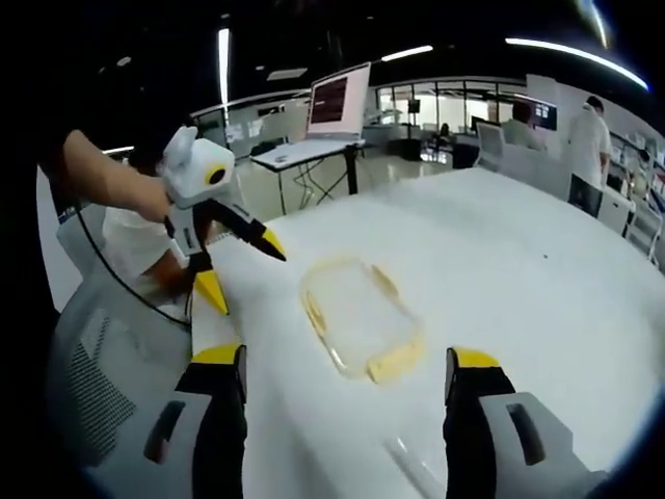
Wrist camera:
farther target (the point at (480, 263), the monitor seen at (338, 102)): The monitor seen at (338, 102).
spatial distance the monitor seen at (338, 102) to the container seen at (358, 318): 64.6 cm.
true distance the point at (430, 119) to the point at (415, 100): 71.7 cm.
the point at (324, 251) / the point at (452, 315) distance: 24.0 cm.
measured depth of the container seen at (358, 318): 26.0 cm.
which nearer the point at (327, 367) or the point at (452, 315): The point at (327, 367).
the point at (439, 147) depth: 439.6 cm.
